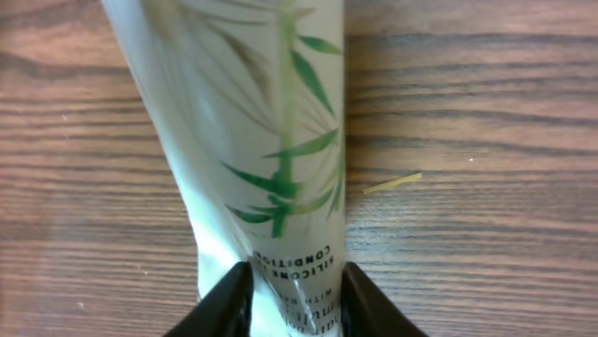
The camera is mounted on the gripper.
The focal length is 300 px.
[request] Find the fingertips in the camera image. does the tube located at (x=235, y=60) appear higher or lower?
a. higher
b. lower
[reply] a
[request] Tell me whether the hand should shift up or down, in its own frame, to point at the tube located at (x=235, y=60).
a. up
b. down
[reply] a
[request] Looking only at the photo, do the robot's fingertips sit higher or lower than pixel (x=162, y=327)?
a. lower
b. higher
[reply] b
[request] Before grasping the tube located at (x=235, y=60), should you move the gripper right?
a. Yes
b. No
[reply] b
